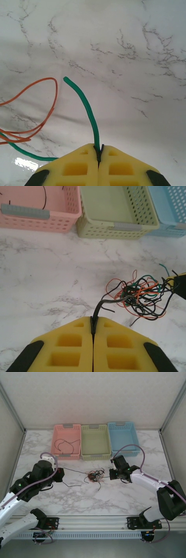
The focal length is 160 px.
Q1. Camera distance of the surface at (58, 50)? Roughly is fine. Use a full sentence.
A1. Measured from the camera, the surface at (58, 50) is 17 centimetres away.

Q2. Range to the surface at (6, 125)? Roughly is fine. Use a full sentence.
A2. The surface at (6, 125) lies at roughly 17 centimetres from the camera.

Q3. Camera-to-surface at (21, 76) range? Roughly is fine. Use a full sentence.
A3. The distance between the camera and the surface at (21, 76) comes out to 17 centimetres.

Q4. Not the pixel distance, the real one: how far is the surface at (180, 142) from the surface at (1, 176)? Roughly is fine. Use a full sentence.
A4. The real-world distance between the surface at (180, 142) and the surface at (1, 176) is approximately 19 centimetres.

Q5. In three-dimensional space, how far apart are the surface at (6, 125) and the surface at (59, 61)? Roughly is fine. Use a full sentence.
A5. Going straight from the surface at (6, 125) to the surface at (59, 61) covers 9 centimetres.

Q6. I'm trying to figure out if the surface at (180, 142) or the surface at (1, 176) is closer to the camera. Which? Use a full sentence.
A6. Between the surface at (180, 142) and the surface at (1, 176), the one more in the foreground is the surface at (180, 142).

